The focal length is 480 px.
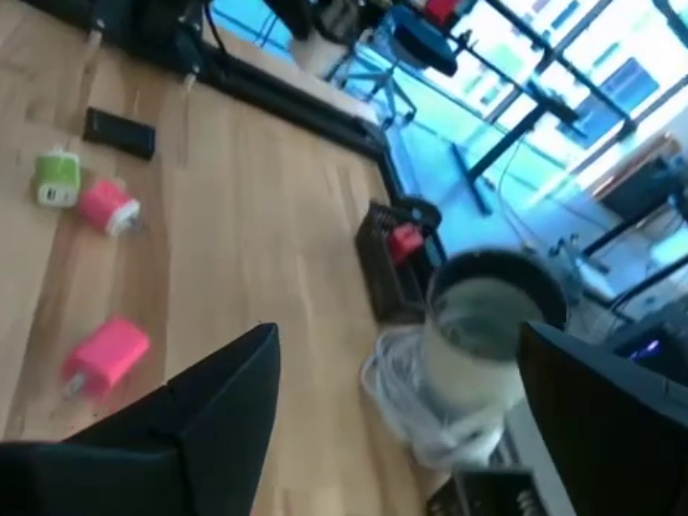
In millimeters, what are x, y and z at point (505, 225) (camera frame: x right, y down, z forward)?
(1153, -236, 3333)

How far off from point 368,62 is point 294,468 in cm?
337.9

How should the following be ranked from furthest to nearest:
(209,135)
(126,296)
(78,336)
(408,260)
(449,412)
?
(408,260) > (209,135) > (449,412) > (126,296) > (78,336)

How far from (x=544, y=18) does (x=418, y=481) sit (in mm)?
4223

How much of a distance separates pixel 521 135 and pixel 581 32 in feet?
4.543

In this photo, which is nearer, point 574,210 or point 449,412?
point 449,412

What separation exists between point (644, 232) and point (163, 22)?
393.3 centimetres

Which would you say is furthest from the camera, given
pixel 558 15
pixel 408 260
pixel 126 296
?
pixel 558 15

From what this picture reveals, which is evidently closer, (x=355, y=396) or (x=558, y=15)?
(x=355, y=396)

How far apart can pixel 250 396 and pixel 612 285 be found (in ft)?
12.822

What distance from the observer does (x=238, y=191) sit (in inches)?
20.61

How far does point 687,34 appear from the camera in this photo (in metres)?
3.767

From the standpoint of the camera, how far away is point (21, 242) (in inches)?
13.69

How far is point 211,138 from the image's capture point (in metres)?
0.552

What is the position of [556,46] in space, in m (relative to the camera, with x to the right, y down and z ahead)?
(1.775, -1.767, 3.855)

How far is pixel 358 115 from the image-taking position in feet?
2.671

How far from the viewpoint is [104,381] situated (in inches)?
11.66

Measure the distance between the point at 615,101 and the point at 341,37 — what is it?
477.0 centimetres

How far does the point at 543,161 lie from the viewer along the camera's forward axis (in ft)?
15.196

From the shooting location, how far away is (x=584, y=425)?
7.9 cm

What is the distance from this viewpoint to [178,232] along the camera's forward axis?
43.9 centimetres

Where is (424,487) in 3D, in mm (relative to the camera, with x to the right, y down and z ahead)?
(73, 206, 422)

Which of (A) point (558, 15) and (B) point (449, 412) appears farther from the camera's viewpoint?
(A) point (558, 15)
